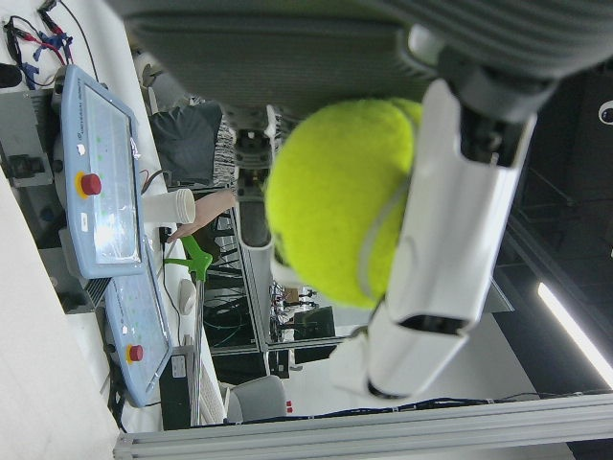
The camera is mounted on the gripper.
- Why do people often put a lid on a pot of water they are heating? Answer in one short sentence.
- The lid traps heat so the water boils faster.
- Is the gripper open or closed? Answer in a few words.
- Closed around an object
- The spot at pixel (77, 218) or the ball near (334, 201): which one is nearer the camera?
- The ball near (334, 201) is the nearer one.
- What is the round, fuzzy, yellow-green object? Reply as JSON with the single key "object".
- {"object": "tennis ball"}
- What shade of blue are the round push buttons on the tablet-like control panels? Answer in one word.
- Red
